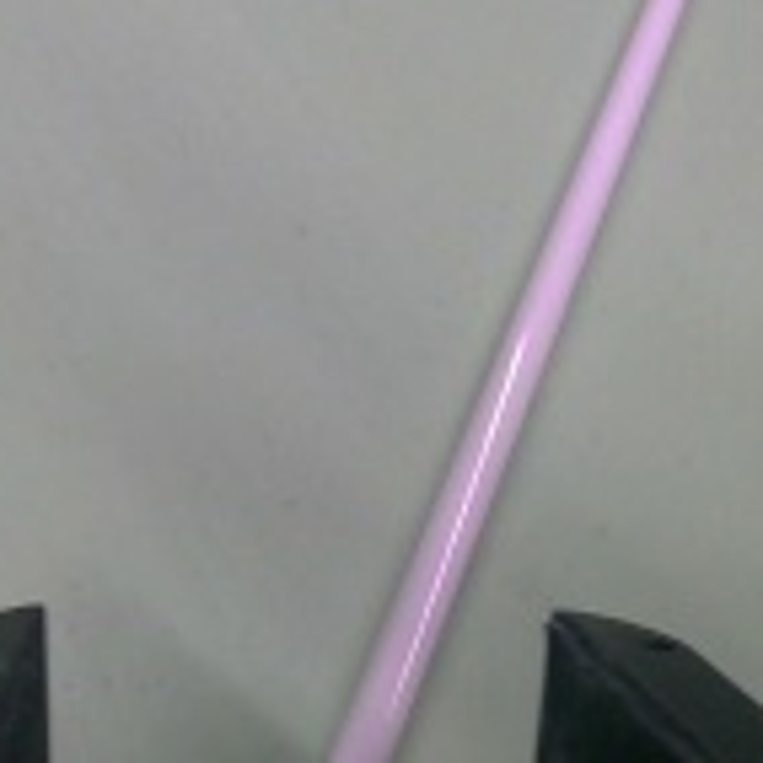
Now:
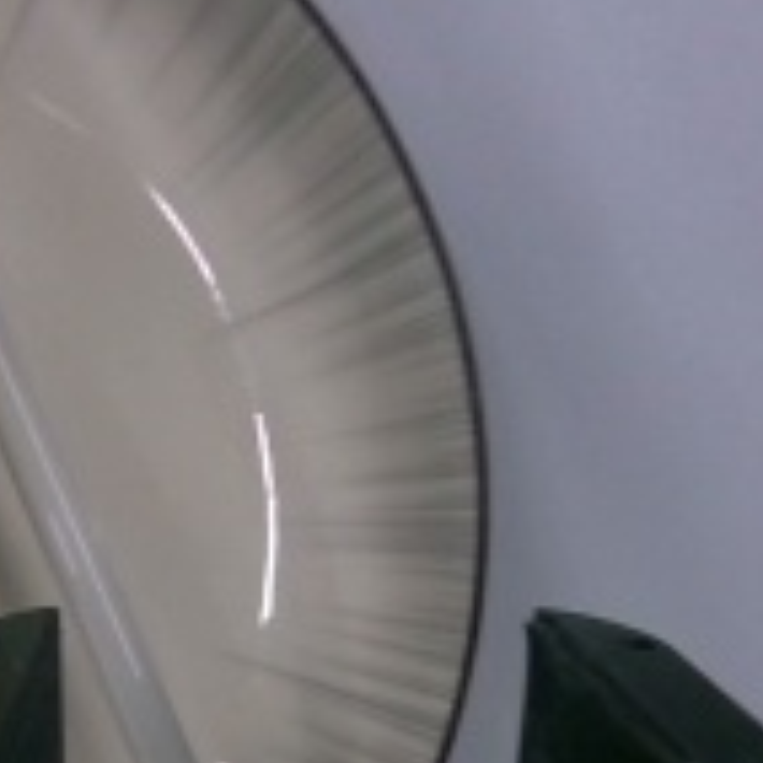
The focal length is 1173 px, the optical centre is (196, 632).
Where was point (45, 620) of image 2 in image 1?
on the gripper
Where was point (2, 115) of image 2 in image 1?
out of view
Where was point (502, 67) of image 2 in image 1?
out of view
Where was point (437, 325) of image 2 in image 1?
out of view
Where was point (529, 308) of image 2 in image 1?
out of view
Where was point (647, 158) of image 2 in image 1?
out of view
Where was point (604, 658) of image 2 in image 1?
on the gripper
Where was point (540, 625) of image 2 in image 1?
on the gripper
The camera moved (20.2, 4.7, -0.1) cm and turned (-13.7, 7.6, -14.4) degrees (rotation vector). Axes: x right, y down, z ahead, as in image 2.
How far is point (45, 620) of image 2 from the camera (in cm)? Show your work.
In image 1: it moves with the camera, so can't triangulate
Estimated depth ≈ 10.0 cm
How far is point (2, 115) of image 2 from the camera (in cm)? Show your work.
In image 1: out of view, so can't triangulate
Estimated depth ≈ 14.9 cm
